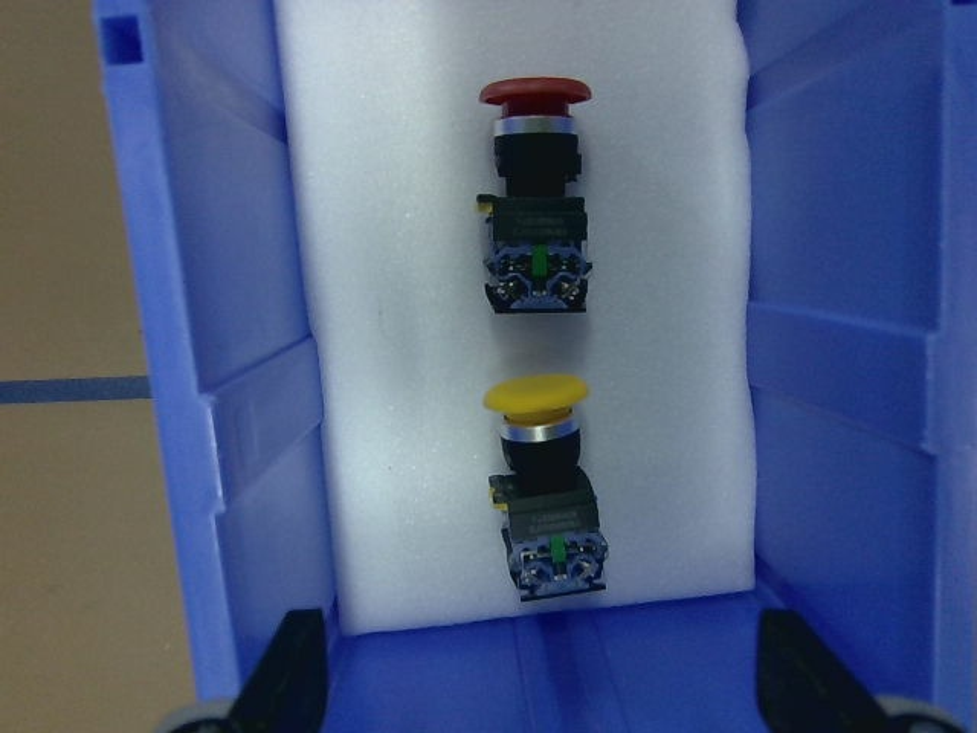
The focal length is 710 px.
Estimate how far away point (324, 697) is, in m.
0.146
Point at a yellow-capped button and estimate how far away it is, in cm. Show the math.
Location: (541, 397)
Opposite edges: (484, 399), (582, 399)
Span in pixels = 582 - 484 = 98 px
True span ≈ 3.5 cm
Distance = focal length * true span / span in pixels = 710 * 3.5 / 98 = 25.4 cm
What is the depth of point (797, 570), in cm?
25.4
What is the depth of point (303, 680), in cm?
12.9
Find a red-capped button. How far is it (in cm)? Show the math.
Location: (535, 95)
Opposite edges: (480, 98), (591, 95)
Span in pixels = sqrt((591 - 480)^2 + (98 - 95)^2) = 111 px
True span ≈ 3.7 cm
Distance = focal length * true span / span in pixels = 710 * 3.7 / 111 = 23.7 cm
